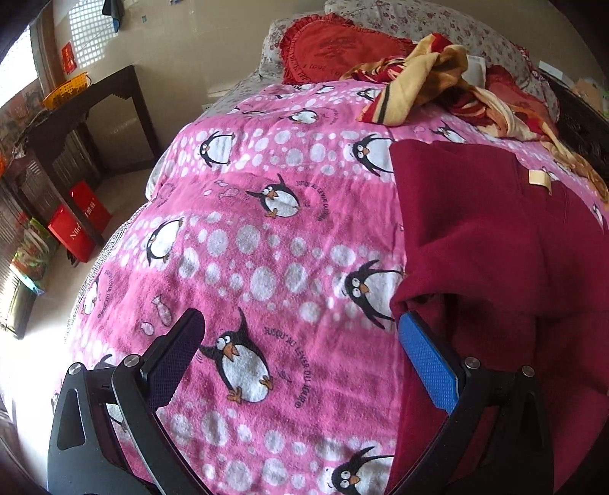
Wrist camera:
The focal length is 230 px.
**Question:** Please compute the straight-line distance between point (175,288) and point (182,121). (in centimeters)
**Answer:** Approximately 154.4 cm.

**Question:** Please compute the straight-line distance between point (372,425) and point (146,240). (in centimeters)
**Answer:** Approximately 24.7 cm.

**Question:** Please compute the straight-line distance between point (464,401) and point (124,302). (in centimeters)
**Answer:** Approximately 22.9 cm.

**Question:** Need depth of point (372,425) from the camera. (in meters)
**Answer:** Approximately 0.112 m.

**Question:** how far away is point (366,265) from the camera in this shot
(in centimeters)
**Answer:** Approximately 17.4 cm.

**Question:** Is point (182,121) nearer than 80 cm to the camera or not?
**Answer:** No.

